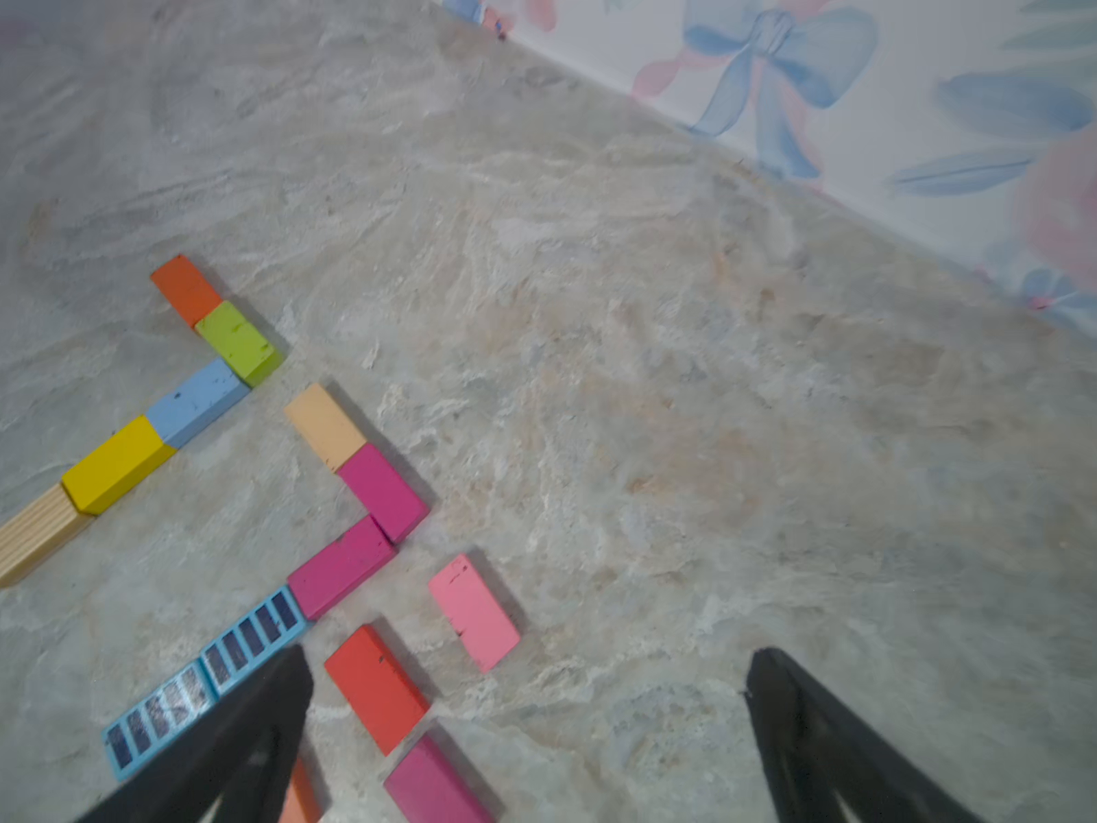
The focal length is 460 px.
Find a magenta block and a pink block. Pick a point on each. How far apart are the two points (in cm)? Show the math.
Magenta block: at (389, 498), depth ≈ 30.6 cm
Pink block: at (463, 595), depth ≈ 28.8 cm
Difference across the image ≈ 7.4 cm
Depth difference = 30.6 − 28.8 = 1.8 cm
Distance = √(difference across the image² + depth difference²) = √(7.4² + 1.8²) = 7.6 cm
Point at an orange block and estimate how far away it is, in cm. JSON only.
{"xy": [384, 698], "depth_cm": 26.8}
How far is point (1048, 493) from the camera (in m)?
0.332
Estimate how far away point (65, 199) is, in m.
0.403
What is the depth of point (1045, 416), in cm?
35.2
